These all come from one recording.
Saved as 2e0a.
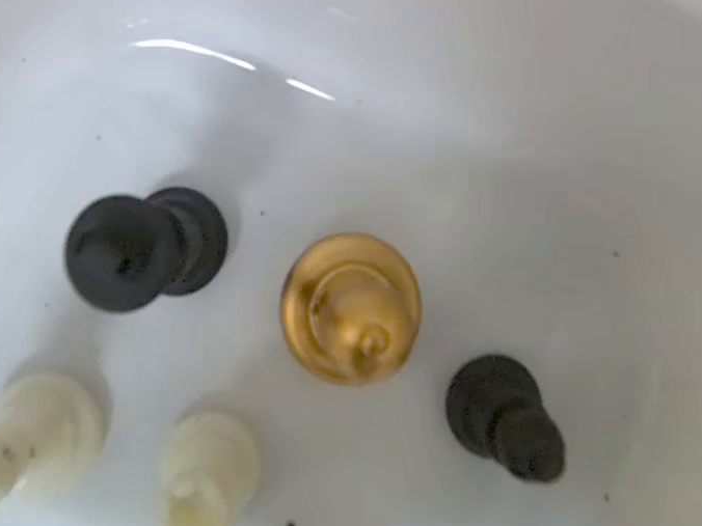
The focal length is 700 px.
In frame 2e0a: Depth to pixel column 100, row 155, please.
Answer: Pixel column 100, row 155 is at a depth of 0.129 m.
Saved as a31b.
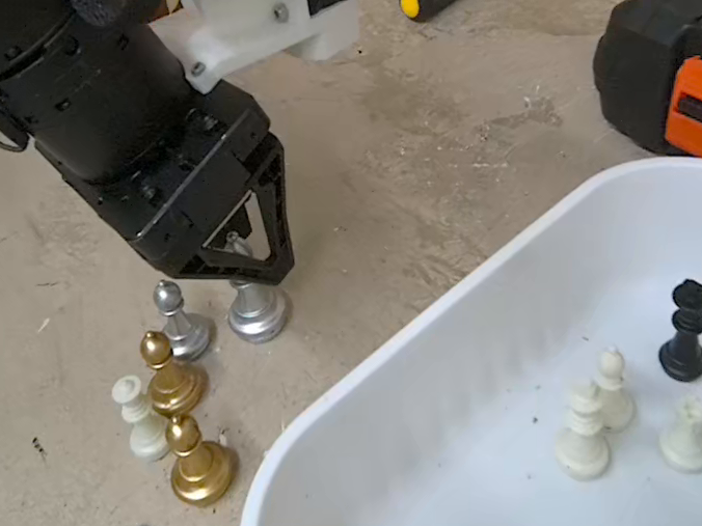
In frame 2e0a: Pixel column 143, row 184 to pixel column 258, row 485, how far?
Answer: A straight line from pixel column 143, row 184 to pixel column 258, row 485 would be 0.056 m long.
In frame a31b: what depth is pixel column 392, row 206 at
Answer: The estimated depth of pixel column 392, row 206 from the camera is 0.403 m.
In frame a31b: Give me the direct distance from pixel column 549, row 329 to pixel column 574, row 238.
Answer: The distance separating pixel column 549, row 329 and pixel column 574, row 238 is roughly 0.039 m.
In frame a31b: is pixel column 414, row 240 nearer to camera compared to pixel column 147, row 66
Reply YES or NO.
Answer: NO.
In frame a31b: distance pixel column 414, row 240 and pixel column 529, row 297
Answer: The actual distance between pixel column 414, row 240 and pixel column 529, row 297 is close to 0.100 m.
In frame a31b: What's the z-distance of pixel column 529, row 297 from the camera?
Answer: Looking through the camera, pixel column 529, row 297 is about 0.292 m away.
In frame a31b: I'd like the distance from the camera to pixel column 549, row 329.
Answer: The distance from the camera to pixel column 549, row 329 is 0.311 m.
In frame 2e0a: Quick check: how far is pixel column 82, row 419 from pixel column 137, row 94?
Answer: Pixel column 137, row 94 lies at a distance from pixel column 82, row 419 of about 0.056 m.
